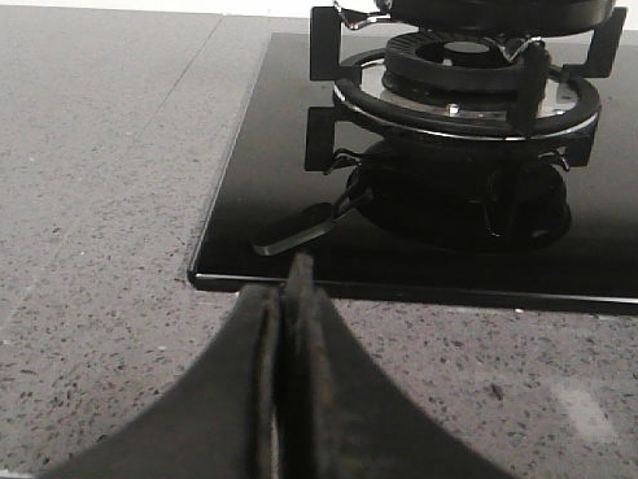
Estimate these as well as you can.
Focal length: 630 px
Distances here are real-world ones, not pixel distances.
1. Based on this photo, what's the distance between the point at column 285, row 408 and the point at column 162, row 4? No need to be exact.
around 0.66 m
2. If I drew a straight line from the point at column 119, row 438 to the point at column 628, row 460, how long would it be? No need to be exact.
around 0.17 m
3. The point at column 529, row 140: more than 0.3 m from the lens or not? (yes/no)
yes
